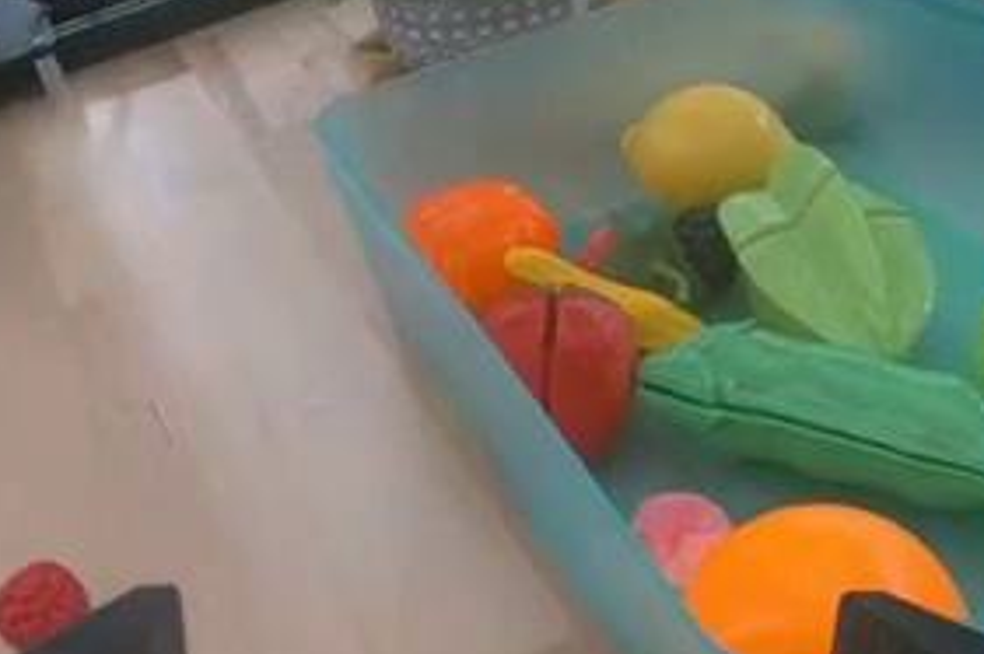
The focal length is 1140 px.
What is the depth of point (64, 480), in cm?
35.3
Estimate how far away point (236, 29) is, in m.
0.630
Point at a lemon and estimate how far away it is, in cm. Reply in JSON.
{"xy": [705, 148], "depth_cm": 35.5}
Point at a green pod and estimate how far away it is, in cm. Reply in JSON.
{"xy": [891, 428], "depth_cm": 26.1}
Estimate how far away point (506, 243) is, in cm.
34.0
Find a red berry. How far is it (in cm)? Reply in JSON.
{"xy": [43, 596], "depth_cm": 28.6}
